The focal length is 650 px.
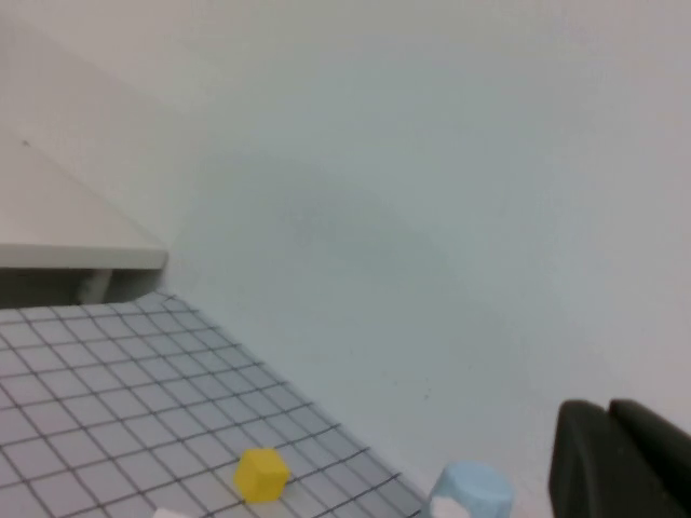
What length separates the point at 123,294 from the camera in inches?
36.99

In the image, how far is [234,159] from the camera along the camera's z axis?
0.799 meters

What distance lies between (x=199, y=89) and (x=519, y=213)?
45.1 centimetres

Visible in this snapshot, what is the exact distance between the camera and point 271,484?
1.813 ft

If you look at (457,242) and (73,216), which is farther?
(73,216)

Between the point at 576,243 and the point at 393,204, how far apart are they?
186 mm

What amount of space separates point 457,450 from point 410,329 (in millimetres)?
124

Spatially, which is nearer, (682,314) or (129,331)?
(682,314)

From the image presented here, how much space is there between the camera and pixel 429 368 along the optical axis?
2.121ft

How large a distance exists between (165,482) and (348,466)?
0.625ft

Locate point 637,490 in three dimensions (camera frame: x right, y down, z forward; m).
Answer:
(0.038, 0.028, 0.083)

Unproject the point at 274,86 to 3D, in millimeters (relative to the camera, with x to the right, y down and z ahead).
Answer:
(-72, -208, 755)

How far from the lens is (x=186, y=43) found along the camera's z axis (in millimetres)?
836

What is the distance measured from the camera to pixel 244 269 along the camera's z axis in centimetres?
79.7

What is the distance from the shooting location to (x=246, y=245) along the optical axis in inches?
31.22

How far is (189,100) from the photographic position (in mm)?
839

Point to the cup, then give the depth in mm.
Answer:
[472,491], 457 mm
